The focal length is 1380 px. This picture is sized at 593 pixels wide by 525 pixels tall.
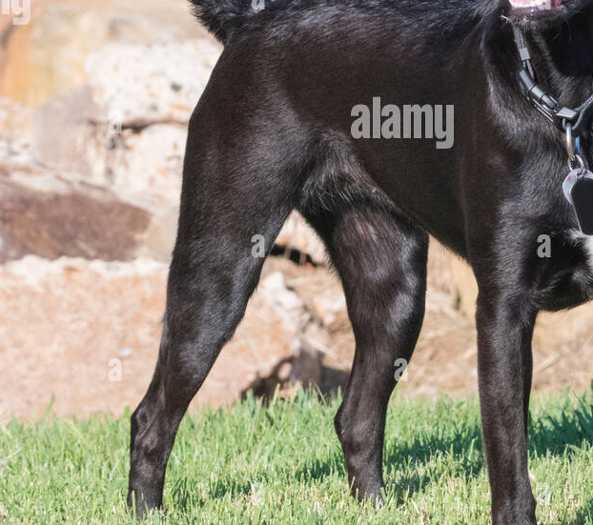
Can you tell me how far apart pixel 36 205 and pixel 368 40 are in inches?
122

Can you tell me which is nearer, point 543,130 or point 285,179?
point 543,130

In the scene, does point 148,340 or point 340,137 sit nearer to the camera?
point 340,137

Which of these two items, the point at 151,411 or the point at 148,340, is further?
the point at 148,340

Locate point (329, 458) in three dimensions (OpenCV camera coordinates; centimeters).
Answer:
(12, 73, 520)

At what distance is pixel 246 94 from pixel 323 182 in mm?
387

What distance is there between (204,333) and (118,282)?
1920 millimetres

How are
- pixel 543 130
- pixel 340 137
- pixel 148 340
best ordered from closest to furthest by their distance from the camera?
1. pixel 543 130
2. pixel 340 137
3. pixel 148 340

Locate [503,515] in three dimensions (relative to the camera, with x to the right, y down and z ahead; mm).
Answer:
(562, 686, 3752)

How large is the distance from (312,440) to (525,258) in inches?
73.4

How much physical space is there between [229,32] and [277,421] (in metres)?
1.66

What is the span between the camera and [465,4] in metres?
4.35

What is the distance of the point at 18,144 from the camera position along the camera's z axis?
9.91 metres

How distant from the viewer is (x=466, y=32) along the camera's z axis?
411 centimetres

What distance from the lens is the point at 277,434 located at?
214 inches

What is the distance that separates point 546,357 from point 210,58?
9.52 ft

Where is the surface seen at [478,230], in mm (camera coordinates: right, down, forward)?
(509, -90, 3842)

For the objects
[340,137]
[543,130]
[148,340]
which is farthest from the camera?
[148,340]

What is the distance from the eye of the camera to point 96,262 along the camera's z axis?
657 centimetres

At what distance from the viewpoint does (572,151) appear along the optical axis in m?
3.67

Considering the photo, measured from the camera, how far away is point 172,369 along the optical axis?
15.2 feet

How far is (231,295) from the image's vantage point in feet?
15.1

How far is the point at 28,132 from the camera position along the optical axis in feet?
33.2
